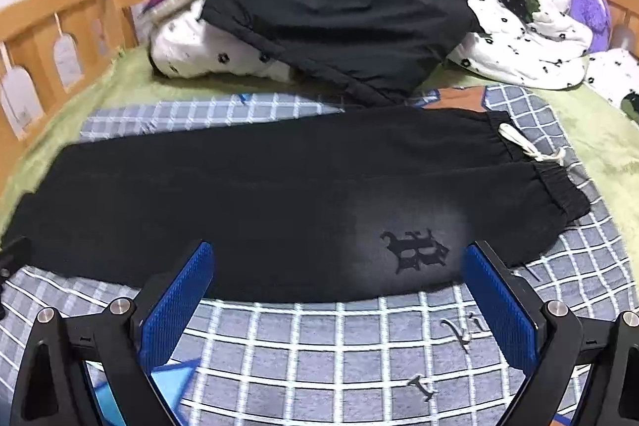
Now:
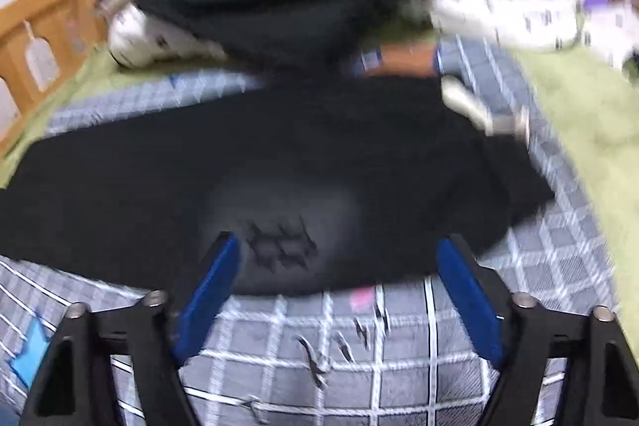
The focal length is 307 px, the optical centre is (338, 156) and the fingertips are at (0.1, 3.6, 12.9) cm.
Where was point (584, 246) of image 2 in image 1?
[611, 255]
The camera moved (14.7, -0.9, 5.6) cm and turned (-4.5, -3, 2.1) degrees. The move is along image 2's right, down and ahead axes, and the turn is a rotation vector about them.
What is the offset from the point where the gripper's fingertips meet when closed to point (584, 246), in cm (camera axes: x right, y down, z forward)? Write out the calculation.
Match in image 1: (611, 255)
Lens distortion: too large to triangulate
Depth by eye ≈ 22.1 cm
Right of the camera ≈ 24.5 cm
Down from the camera ≈ 8.9 cm
Offset = (right, down, depth) - fingertips = (24.5, 8.9, 22.1) - (0.1, 3.6, 12.9) = (24.4, 5.3, 9.2) cm
Between the fingers? no
